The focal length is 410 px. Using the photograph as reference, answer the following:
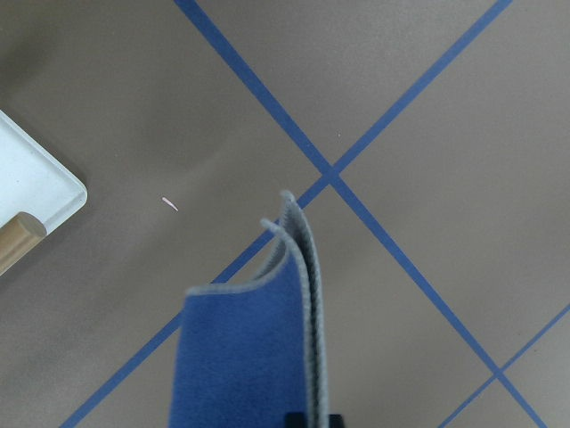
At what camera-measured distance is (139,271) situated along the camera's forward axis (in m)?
0.316

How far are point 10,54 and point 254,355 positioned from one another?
0.718 ft

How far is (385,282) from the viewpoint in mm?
407

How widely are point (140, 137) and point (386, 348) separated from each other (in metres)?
0.329

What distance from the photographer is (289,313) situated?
7.28 inches

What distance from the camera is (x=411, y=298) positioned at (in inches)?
16.83

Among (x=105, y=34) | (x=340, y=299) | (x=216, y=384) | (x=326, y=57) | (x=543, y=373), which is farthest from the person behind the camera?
(x=543, y=373)

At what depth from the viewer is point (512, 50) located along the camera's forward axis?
352mm

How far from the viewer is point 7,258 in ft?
0.588

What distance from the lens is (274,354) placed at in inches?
6.97

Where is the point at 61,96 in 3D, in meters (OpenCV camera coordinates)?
(-0.138, -0.074, 0.254)

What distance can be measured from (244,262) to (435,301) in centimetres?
22.4

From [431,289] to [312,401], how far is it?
31.9cm

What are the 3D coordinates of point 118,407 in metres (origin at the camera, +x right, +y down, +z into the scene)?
(-0.144, 0.165, 0.358)

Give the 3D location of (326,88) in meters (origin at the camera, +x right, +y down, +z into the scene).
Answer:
(0.031, -0.095, 0.310)

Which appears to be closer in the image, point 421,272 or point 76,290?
point 76,290

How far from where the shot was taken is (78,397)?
0.340m

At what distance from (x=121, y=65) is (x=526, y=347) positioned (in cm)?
56.5

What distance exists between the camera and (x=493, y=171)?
39.9 cm

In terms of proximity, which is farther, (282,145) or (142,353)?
(142,353)

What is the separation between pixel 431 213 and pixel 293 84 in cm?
18.6

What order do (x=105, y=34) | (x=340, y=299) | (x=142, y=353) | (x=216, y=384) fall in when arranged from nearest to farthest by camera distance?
(x=216, y=384) < (x=105, y=34) < (x=142, y=353) < (x=340, y=299)

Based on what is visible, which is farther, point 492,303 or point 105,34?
point 492,303
